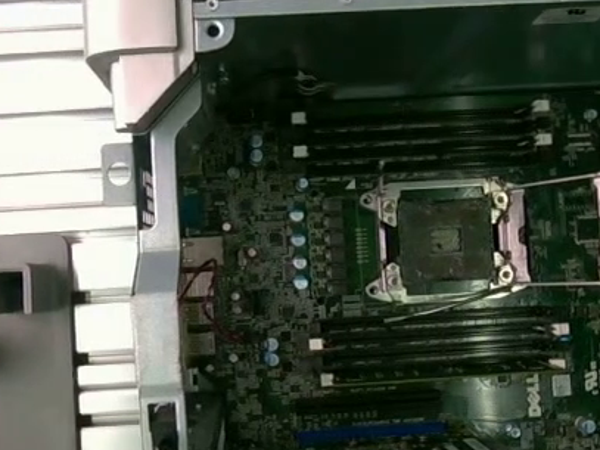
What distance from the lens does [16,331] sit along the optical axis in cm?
35.8

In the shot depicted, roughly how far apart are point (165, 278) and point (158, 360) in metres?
0.030

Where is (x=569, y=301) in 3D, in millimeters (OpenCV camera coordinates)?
(169, 48, 376)

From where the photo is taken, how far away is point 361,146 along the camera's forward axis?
369mm

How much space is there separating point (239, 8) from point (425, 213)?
0.195 metres

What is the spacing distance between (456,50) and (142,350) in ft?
0.675

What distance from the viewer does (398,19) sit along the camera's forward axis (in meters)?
0.238

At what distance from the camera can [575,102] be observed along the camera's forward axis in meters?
0.386

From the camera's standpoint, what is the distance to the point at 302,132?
360 millimetres

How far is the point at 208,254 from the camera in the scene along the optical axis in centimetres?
32.9

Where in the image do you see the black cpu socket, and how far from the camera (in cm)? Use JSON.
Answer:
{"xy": [438, 241], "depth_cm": 36.9}

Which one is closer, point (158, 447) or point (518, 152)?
point (158, 447)

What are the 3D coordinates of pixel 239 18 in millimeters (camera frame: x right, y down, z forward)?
(-23, -77, 220)

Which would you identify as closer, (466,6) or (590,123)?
(466,6)

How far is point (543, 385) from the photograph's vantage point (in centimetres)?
37.1

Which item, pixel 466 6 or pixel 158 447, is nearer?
pixel 158 447

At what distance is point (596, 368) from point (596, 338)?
18 millimetres

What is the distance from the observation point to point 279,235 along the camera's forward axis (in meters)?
0.362
